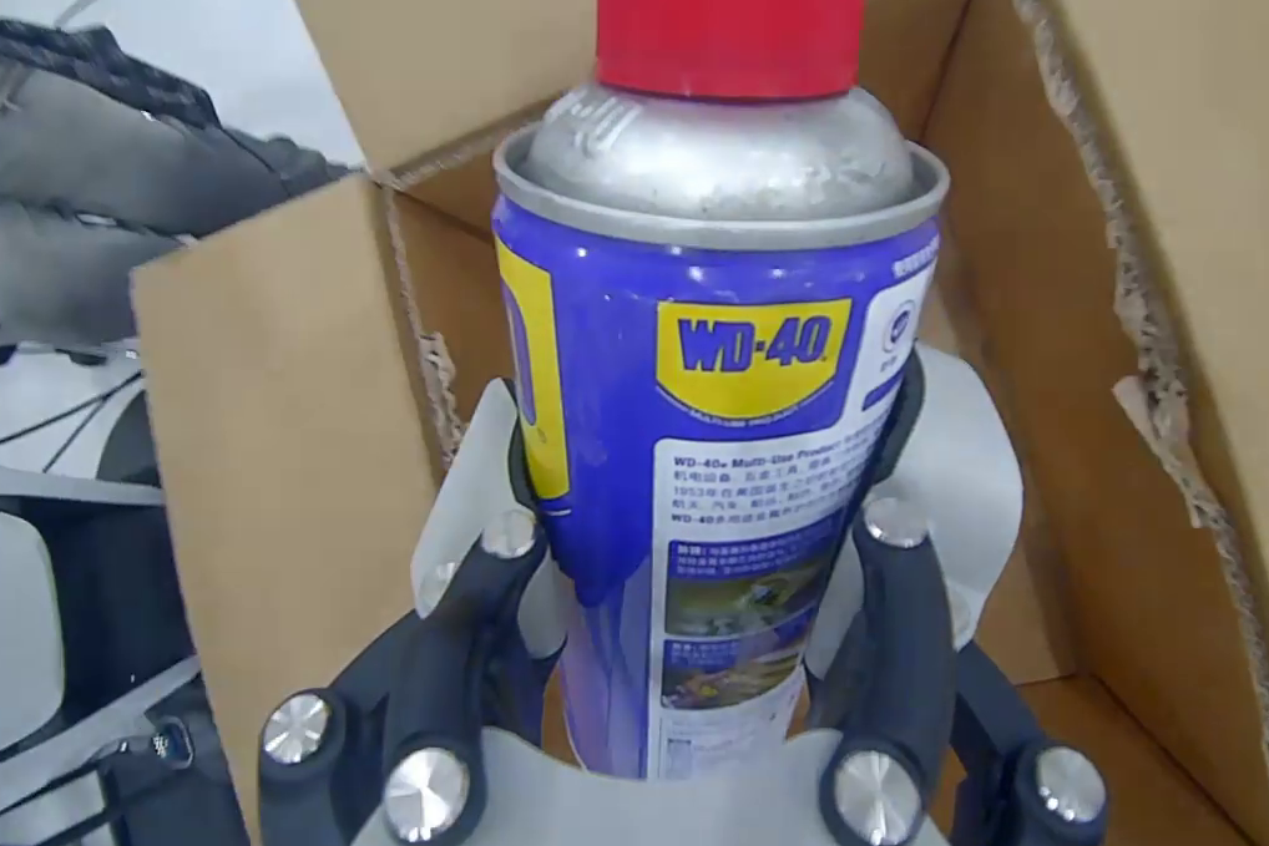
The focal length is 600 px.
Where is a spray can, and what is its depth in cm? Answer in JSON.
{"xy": [718, 223], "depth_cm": 6.5}
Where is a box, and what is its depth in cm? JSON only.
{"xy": [1201, 86], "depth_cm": 15.0}
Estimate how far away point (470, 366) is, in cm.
23.5
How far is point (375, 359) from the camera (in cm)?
21.5
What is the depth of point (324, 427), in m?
0.22
